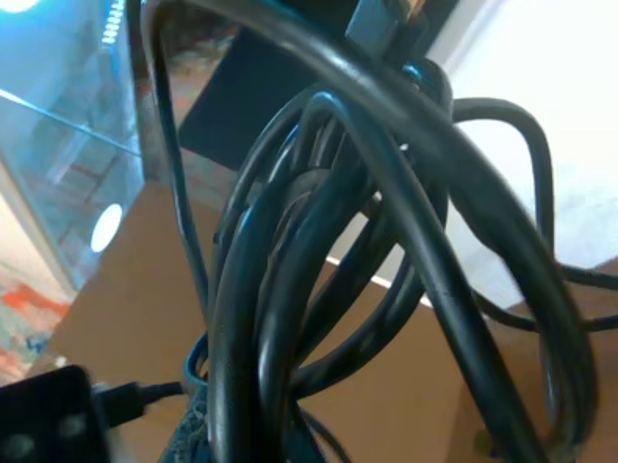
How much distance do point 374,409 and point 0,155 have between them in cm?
128.1

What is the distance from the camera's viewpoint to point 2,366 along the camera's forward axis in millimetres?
2429

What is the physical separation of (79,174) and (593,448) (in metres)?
1.795

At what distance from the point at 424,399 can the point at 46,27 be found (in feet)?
4.319

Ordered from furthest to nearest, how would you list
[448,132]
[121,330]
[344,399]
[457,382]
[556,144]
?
[457,382] > [344,399] > [121,330] > [556,144] > [448,132]

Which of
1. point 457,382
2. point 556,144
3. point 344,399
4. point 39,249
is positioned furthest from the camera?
point 39,249

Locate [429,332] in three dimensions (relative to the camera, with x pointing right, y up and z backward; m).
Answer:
(0.250, -0.213, -1.102)

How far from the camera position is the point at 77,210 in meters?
2.027

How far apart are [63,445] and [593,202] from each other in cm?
72.3

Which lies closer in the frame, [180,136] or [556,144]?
[556,144]

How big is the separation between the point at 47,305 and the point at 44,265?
0.548 meters

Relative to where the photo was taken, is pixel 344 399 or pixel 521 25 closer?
pixel 521 25

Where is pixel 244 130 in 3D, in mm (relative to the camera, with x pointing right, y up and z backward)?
(-142, 220, -1105)

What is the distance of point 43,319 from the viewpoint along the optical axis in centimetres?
256.2

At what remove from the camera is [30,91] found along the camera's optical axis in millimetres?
1395

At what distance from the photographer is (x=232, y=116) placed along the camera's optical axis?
1118 millimetres

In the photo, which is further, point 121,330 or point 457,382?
point 457,382

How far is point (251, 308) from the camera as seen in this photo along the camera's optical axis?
7.8 cm

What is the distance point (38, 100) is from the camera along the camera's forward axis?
1443mm

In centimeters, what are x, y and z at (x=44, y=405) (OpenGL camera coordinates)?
(-9.9, -6.5, -17.9)

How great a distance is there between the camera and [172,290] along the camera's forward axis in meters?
0.976

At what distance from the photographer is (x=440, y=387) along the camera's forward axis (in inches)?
41.94

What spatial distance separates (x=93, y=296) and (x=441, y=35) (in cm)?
74.6
